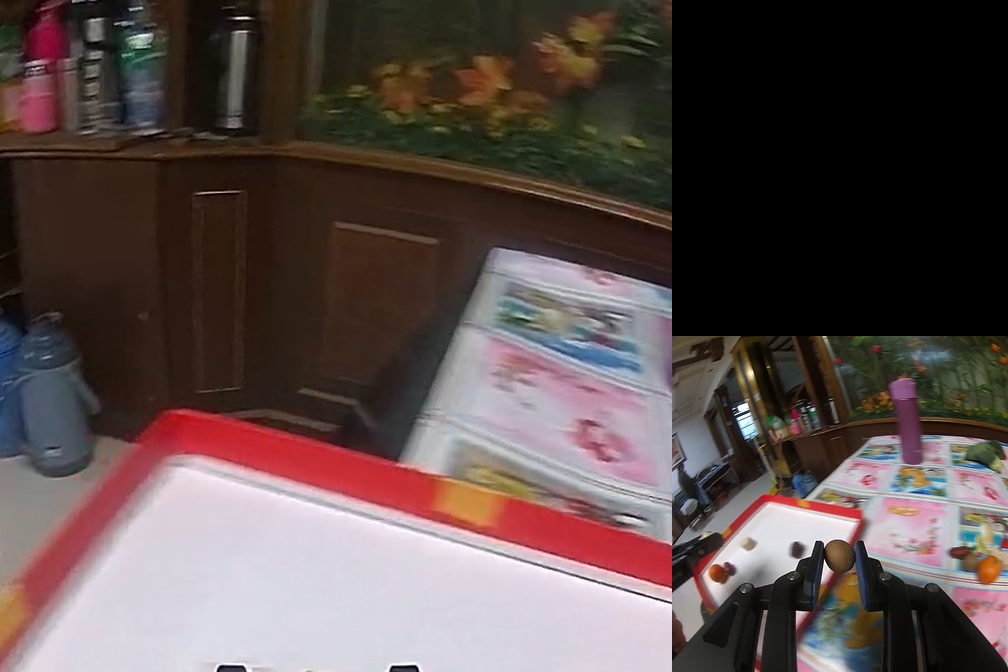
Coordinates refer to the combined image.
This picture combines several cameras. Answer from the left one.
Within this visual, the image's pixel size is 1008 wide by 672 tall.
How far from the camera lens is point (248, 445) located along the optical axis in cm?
30.2

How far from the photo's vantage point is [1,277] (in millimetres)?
1975

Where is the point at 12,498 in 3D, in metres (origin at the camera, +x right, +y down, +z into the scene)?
(-0.747, 0.347, 1.463)

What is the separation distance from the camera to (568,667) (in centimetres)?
22.8

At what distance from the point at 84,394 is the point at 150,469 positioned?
1343 mm

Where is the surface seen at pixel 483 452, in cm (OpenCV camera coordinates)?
(7.8, 6.0, 36.3)

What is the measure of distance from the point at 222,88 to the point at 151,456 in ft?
4.620

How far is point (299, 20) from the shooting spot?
4.471ft

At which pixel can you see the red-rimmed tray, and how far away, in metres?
(439, 498), 0.285 metres

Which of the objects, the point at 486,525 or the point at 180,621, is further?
the point at 486,525

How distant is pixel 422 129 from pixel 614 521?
3.866 feet

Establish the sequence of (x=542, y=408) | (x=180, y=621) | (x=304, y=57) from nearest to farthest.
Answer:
(x=180, y=621) → (x=542, y=408) → (x=304, y=57)

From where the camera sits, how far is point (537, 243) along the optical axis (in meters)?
1.337

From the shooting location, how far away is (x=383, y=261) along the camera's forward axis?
1.458 meters

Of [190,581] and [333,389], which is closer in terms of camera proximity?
[190,581]

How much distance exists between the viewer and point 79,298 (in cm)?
156.4

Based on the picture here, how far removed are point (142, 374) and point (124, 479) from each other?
1.371 m

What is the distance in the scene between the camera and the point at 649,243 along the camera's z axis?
1.258 metres
